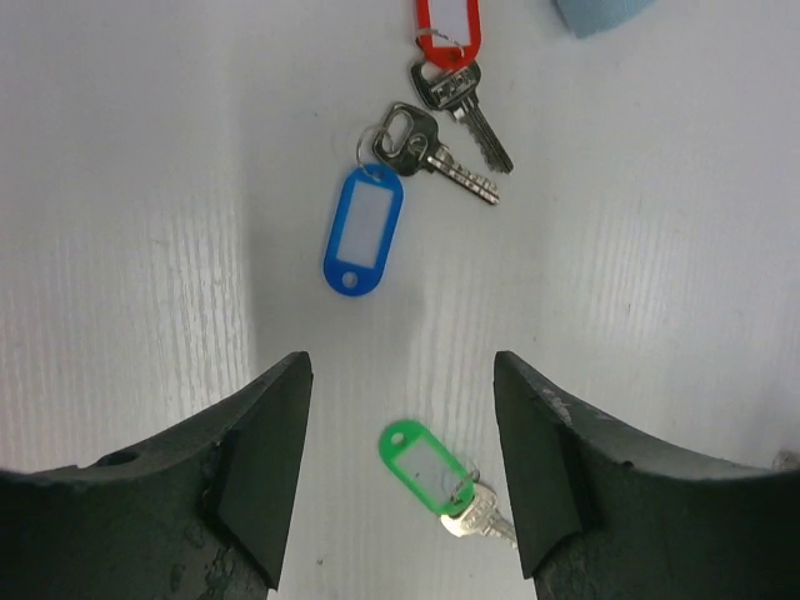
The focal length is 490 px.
How far is the light-blue cloth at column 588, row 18 from my fingertips?
a. 134 mm
b. 217 mm
a
How much reach is still needed along the approach axis to get level with the blue-tagged key at column 370, row 200?
a. 61 mm
b. 129 mm
a
From where this photo was taken, how far away is the red-tagged key at column 448, row 38?
a. 415 mm
b. 170 mm
c. 648 mm
d. 266 mm
b
Which way, and how far, should the hand shift sideways to be centered on the red-tagged key at column 448, row 38?
right: 17 mm
Is the blue-tagged key at column 370, row 200 sitting left or right of the fingertips?
a. right
b. left
b
